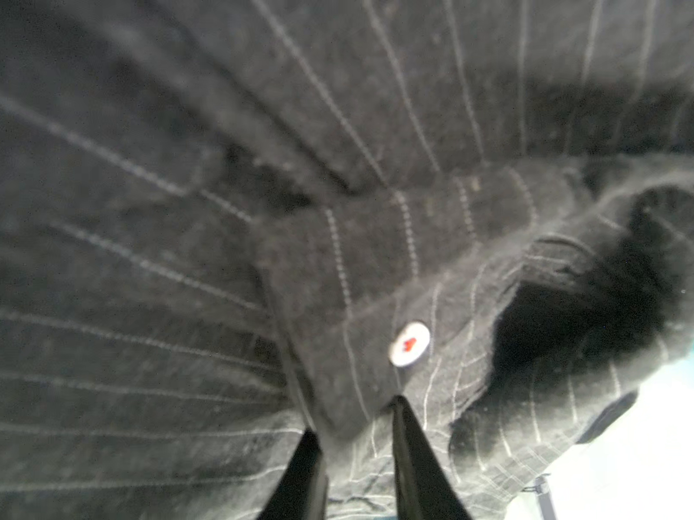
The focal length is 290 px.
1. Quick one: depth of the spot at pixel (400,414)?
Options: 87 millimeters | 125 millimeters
87 millimeters
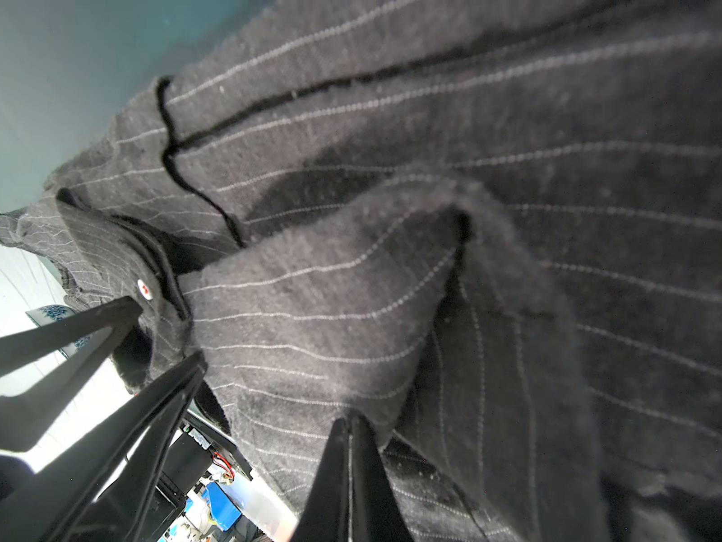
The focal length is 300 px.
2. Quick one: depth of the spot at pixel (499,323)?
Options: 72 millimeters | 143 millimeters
72 millimeters
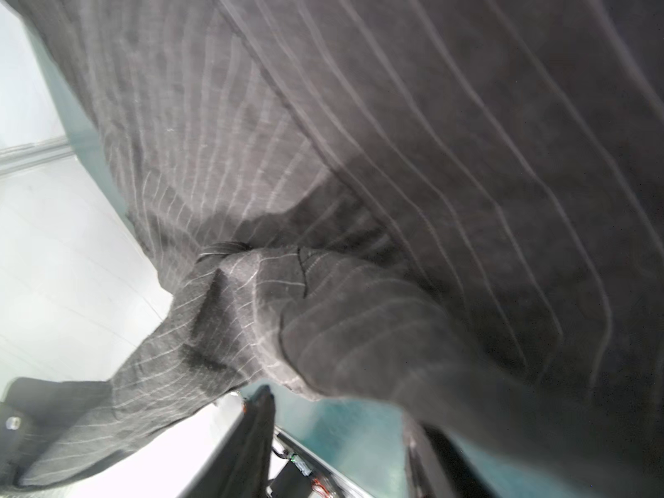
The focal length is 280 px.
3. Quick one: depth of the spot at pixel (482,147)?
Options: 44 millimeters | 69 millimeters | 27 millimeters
69 millimeters
